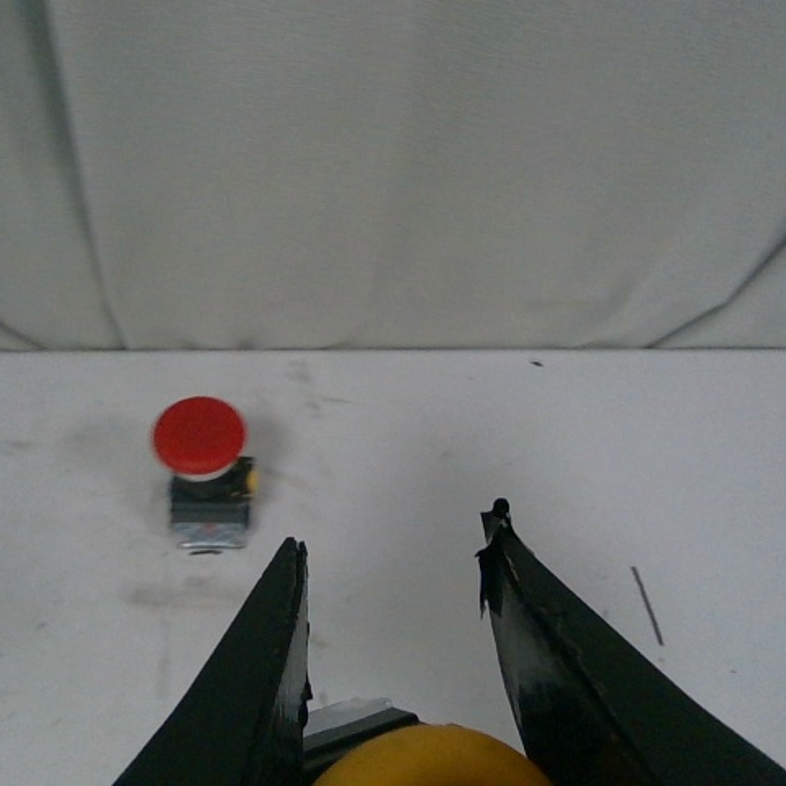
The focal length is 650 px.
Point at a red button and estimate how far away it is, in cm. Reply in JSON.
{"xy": [200, 434], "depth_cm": 26.1}
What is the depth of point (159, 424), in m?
0.262
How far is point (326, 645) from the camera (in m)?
0.284
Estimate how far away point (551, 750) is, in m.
0.078
